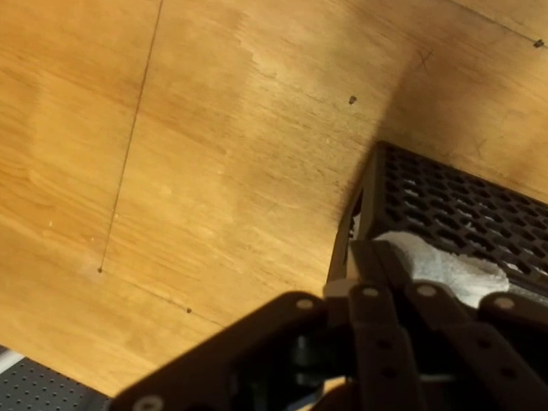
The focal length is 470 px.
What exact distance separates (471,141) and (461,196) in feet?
0.193

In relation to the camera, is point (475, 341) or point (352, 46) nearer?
point (475, 341)

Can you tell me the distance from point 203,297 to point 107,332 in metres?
0.115

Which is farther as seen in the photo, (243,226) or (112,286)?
(112,286)

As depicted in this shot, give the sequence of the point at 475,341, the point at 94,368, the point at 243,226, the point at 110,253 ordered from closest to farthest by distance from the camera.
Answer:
the point at 475,341 < the point at 243,226 < the point at 110,253 < the point at 94,368

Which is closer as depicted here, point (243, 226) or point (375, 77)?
point (375, 77)

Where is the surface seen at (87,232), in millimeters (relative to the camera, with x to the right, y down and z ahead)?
(-161, 24, 411)

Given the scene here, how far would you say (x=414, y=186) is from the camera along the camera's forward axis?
0.261 metres

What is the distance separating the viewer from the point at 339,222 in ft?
1.161

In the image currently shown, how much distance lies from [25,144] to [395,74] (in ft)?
0.972

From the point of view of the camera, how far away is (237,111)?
33.7cm

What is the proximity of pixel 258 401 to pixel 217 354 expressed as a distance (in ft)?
0.062

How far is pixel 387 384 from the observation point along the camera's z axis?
0.084 metres

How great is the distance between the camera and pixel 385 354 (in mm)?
93

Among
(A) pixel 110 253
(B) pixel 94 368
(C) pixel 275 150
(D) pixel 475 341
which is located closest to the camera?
(D) pixel 475 341

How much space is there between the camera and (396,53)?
0.298 m

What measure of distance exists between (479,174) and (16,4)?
0.347 meters

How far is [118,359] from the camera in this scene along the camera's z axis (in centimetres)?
46.6

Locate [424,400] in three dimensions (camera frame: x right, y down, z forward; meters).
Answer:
(0.026, 0.033, 0.079)

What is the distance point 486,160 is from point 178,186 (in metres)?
0.226

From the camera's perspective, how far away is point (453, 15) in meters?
0.282

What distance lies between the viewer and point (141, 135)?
362mm

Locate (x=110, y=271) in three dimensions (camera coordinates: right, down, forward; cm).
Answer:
(-14.6, 6.0, 42.4)
